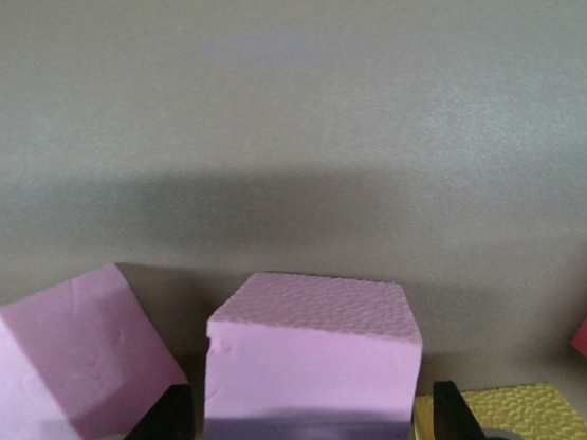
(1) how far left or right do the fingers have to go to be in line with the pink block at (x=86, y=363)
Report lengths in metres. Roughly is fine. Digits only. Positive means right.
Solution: -0.08
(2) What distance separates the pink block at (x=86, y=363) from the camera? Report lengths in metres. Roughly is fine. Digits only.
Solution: 0.14
